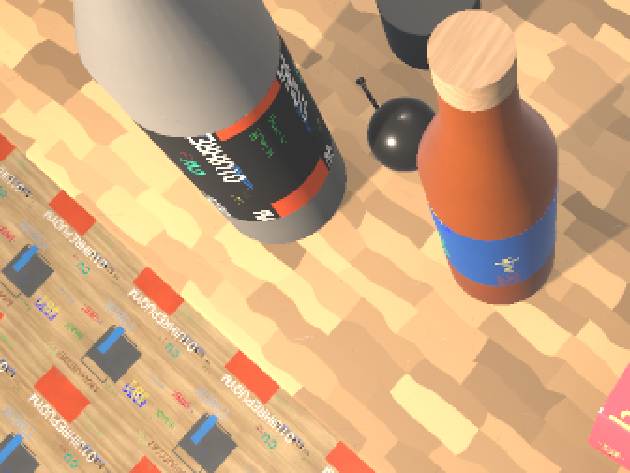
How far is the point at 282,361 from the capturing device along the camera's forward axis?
1.751ft

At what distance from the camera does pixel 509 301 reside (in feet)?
1.664

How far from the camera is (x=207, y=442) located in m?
1.424

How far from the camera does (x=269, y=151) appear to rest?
449mm

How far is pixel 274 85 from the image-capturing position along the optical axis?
0.419 m

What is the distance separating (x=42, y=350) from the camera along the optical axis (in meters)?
1.528

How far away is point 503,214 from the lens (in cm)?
38.3

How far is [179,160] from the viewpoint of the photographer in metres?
0.452
